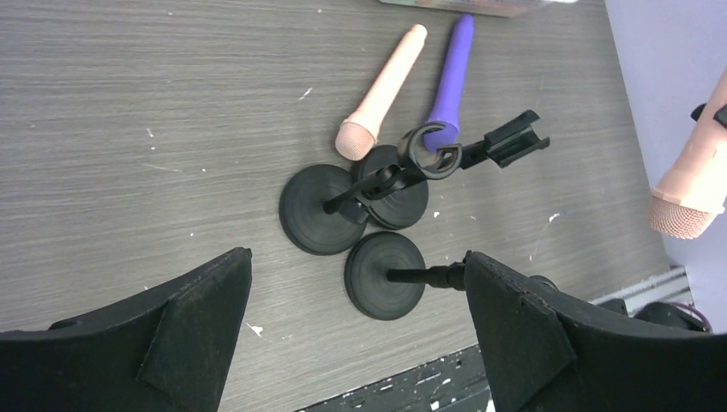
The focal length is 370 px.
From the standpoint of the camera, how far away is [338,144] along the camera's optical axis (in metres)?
0.462

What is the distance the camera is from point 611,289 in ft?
2.143

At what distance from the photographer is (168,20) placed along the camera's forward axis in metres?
0.422

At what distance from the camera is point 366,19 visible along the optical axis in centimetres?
52.7

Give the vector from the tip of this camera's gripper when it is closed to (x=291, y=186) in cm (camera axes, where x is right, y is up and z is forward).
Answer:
(-8.3, 4.3, 28.9)

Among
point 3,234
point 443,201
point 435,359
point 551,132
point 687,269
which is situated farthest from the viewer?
point 687,269

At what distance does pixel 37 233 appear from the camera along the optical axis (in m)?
0.351

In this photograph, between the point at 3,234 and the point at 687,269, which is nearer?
the point at 3,234

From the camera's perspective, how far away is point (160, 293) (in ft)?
0.302

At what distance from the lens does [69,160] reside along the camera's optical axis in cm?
36.9

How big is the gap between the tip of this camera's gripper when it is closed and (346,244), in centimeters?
30.9

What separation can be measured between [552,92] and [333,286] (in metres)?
0.524

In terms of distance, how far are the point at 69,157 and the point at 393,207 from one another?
13.98 inches

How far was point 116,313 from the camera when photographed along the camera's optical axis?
0.077 meters

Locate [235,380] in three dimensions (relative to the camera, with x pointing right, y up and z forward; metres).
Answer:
(-0.139, -0.188, 0.401)

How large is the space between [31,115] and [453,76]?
498mm

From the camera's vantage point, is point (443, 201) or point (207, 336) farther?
point (443, 201)

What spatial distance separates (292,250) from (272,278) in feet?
0.133

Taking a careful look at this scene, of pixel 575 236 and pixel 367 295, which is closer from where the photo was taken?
pixel 367 295

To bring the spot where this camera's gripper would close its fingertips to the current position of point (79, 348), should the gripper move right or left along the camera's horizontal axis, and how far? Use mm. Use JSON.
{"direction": "left", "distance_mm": 42}

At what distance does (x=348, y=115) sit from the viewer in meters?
0.496

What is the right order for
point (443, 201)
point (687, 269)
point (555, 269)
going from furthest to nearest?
1. point (687, 269)
2. point (555, 269)
3. point (443, 201)

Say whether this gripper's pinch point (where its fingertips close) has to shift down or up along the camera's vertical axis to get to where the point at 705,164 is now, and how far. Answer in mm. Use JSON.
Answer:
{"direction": "up", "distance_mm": 53}

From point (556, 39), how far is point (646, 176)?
331mm

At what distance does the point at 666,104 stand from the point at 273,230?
0.776m

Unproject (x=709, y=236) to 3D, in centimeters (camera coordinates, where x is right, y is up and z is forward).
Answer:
(65.1, -5.3, 68.9)

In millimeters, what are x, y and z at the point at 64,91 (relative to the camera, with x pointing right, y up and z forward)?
(-306, 120, 375)
